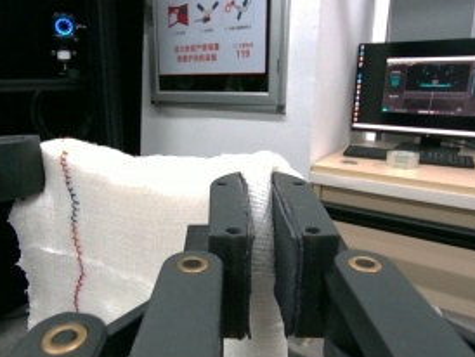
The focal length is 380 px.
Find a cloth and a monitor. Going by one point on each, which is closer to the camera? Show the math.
Cloth: pixel (101, 227), depth ≈ 16.1 cm
Monitor: pixel (448, 89), depth ≈ 137.9 cm
Compare the depths: 16.1 < 137.9
Closer to the camera: cloth
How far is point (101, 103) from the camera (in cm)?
137.4
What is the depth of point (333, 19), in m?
1.305
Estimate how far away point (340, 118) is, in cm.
151.4
